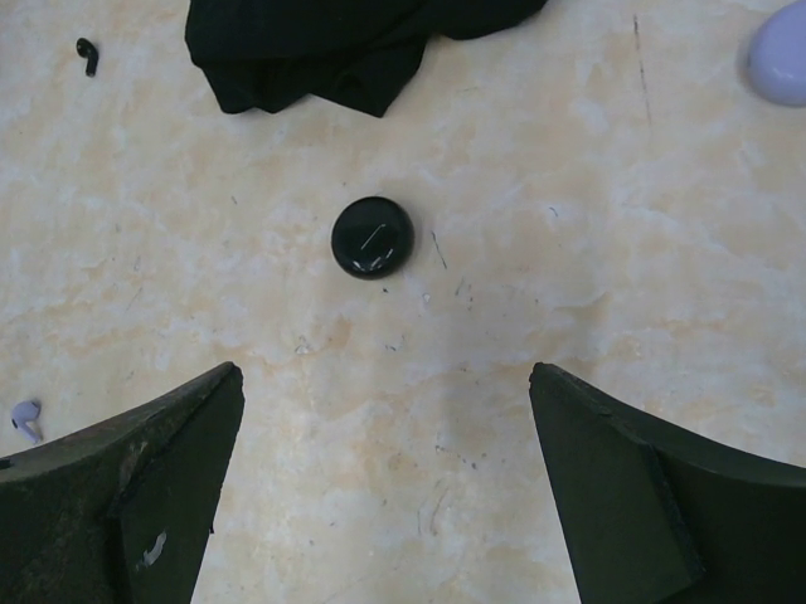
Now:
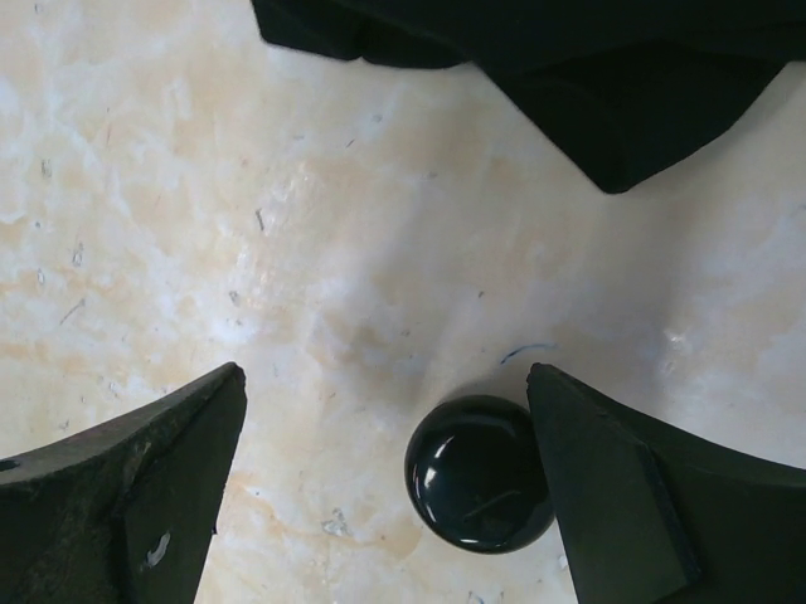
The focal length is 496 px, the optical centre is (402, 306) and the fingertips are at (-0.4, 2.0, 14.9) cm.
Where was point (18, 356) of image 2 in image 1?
[100, 345]
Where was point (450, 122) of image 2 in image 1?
[312, 120]
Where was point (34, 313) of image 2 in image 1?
[110, 312]
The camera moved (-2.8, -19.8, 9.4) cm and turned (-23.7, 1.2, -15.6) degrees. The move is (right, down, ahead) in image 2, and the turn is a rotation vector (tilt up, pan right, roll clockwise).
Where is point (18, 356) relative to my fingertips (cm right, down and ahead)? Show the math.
In image 1: (100, 345)
Lens distortion: small
Without the rotation = (100, 345) rotated by (23.7, -1.2, 15.6) degrees = (87, 38)
Shift in y = 38 - 356 = -318 px
Pixels from centre = 38 - 306 = -268 px
Depth = (focal length * move down - pixels from centre * move ahead) / shift = (496 * (-19.8) - (-268) * 9.4) / (-318) = (-9820.8 - (-2519.2)) / (-318) = -7301.6 / (-318) = 23.0 cm
Right of the camera ≈ -18.1 cm
Down from the camera ≈ 2.4 cm
Offset = (right, down, depth) - fingertips = (-18.1, 2.4, 23.0) - (-0.4, 2.0, 14.9) = (-17.7, 0.4, 8.1) cm
If I closed now, would that point be between the fingertips? no
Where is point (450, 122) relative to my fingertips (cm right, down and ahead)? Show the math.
In image 1: (312, 120)
Lens distortion: small
Without the rotation = (312, 120) rotated by (23.7, -1.2, 15.6) degrees = (376, -204)
Shift in y = -204 - 122 = -326 px
Pixels from centre = -204 - 306 = -510 px
Depth = (focal length * move down - pixels from centre * move ahead) / shift = (496 * (-19.8) - (-510) * 9.4) / (-326) = (-9820.8 - (-4794)) / (-326) = -5026.8 / (-326) = 15.4 cm
Right of the camera = (x - centre x) * depth / focal length = (450 - 402) * 15.4 / 496 = 1.5 cm
Down from the camera = (y - centre y) * depth / focal length = (122 - 306) * 15.4 / 496 = -5.7 cm
Offset = (right, down, depth) - fingertips = (1.5, -5.7, 15.4) - (-0.4, 2.0, 14.9) = (1.9, -7.7, 0.5) cm
If I closed now, would that point be between the fingertips? no
